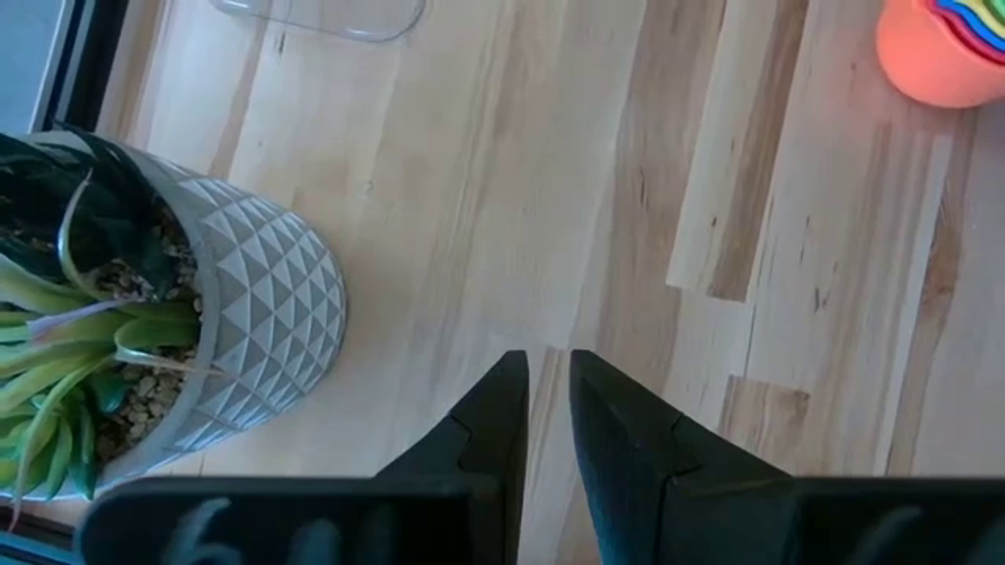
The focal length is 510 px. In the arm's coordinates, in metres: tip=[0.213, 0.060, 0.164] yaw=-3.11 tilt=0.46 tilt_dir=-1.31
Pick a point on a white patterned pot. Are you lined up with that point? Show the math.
White patterned pot: pixel (280, 314)
Spot straight below the gripper: (561, 351)
Offset right in the image ≈ -0.117 m
Offset up in the image ≈ 0.018 m
Image right, in the arm's axes = (cos(yaw), sin(yaw)) = (cos(-3.11), sin(-3.11)) = (-1.000, -0.032)
Image up, in the arm's axes = (-sin(yaw), cos(yaw)) = (0.032, -1.000)
Move = offset right × image right + offset up × image up = -0.117 × (-1.000, -0.032) + 0.018 × (0.032, -1.000) = (0.118, -0.014) m
Goal = tip + move = (0.213, 0.060) + (0.118, -0.014) = (0.331, 0.046) m
Distance to move = √(0.118² + (-0.014)²) = 0.119 m
Lined up (within 0.02 m)? 0.119 ≥ 0.02, so no
